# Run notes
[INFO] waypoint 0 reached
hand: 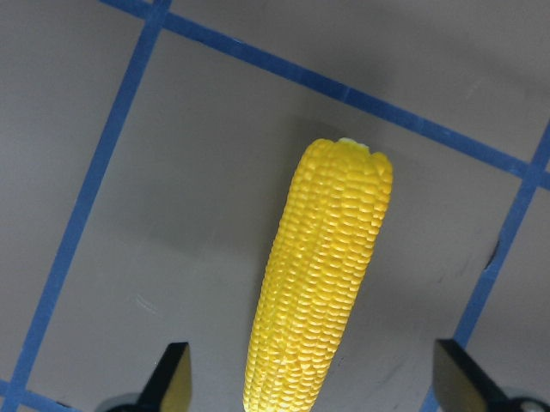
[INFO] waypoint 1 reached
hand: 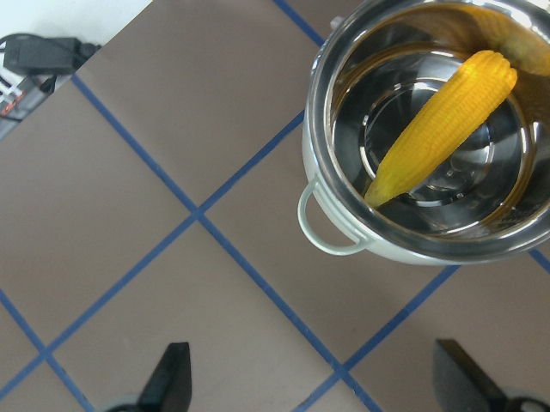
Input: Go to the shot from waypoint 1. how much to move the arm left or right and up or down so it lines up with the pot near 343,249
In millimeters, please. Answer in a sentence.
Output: Translate 42 millimetres to the right and 6 millimetres up.
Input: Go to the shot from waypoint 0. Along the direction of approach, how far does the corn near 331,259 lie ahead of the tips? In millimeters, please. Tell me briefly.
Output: Around 36 millimetres forward.
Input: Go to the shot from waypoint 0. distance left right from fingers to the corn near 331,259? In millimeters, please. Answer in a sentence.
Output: It comes to 14 millimetres to the right.
